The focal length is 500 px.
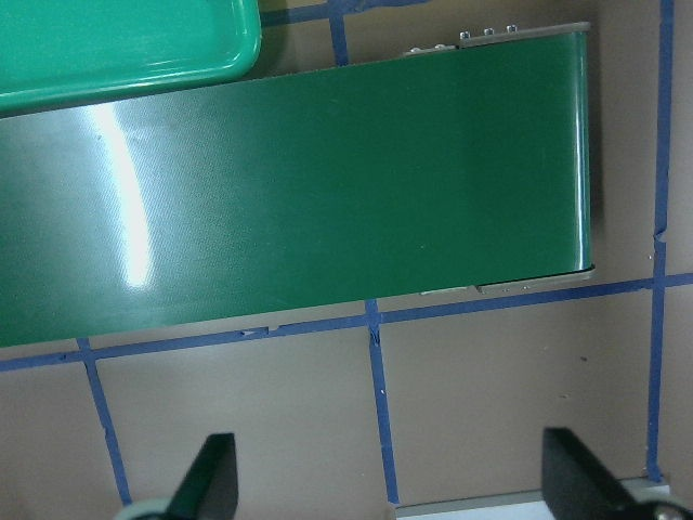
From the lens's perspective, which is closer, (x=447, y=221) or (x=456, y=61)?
(x=456, y=61)

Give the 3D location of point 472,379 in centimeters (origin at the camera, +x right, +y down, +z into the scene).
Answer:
(10.7, 10.3, 43.5)

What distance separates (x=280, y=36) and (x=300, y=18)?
0.018 m

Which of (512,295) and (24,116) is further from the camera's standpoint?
(512,295)

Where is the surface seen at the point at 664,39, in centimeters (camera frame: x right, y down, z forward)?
(23.0, -16.1, 36.4)

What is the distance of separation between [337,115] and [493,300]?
0.205 metres

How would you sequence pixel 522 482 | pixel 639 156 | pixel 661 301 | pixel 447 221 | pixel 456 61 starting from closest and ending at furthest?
1. pixel 456 61
2. pixel 447 221
3. pixel 639 156
4. pixel 661 301
5. pixel 522 482

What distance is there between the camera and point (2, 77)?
1.195 ft

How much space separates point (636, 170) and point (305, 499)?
15.75 inches

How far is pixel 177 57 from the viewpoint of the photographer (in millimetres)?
360

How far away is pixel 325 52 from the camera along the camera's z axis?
365 millimetres

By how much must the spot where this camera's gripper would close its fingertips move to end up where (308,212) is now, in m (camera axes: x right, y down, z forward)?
(-0.038, -0.088, 0.165)

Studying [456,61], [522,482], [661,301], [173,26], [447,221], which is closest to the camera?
[456,61]

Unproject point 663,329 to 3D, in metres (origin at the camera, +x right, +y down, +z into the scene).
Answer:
(0.266, 0.059, 0.425)

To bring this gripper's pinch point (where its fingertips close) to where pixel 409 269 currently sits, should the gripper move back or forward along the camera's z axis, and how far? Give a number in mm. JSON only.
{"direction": "forward", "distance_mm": 173}

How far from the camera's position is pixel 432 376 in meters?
0.434

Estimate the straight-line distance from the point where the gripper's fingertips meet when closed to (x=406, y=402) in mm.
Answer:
290

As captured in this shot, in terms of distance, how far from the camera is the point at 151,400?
1.434 ft

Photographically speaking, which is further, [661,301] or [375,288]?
[661,301]

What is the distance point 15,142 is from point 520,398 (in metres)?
0.427

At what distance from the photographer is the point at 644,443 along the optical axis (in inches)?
17.90

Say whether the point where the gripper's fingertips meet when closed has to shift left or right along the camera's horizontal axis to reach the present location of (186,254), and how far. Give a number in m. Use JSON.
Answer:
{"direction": "left", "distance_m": 0.118}

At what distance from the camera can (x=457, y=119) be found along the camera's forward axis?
310 mm

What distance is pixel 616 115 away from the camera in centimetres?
37.8

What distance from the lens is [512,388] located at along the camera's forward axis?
0.438m

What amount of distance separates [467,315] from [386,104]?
0.640 ft

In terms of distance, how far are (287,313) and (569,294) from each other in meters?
0.233
